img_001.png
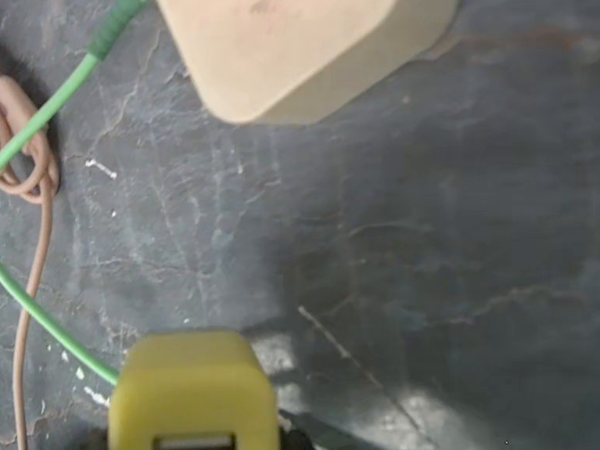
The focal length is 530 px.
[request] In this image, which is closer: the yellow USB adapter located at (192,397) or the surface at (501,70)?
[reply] The yellow USB adapter located at (192,397).
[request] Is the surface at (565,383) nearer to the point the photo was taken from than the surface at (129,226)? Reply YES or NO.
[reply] YES.
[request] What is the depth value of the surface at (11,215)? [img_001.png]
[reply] 19.1 centimetres.
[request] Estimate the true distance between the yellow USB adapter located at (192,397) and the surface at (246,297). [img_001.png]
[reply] 6.3 centimetres.
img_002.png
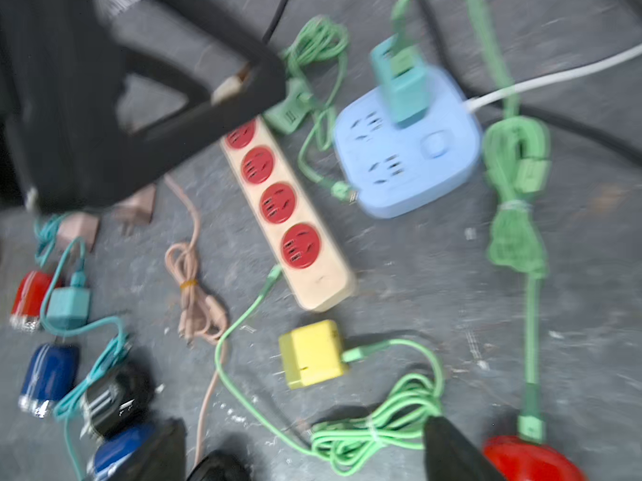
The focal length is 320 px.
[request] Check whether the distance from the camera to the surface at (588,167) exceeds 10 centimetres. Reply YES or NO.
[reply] YES.
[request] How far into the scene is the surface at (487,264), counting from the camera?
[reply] 24.1 centimetres.
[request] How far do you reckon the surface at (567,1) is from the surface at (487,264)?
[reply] 20.9 centimetres.
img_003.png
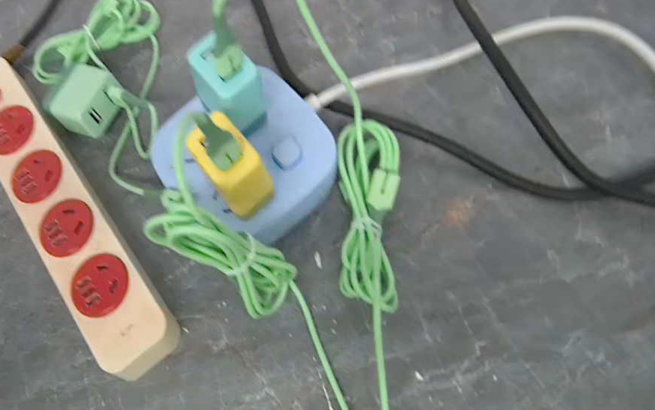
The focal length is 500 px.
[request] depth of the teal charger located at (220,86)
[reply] 27.1 centimetres.
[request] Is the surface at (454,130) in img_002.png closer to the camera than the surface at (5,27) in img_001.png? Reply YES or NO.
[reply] NO.
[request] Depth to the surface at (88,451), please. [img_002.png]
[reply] 32.7 centimetres.
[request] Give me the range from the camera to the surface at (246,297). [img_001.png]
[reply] 14.1 centimetres.
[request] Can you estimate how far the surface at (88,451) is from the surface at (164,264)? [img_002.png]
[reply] 20.6 centimetres.
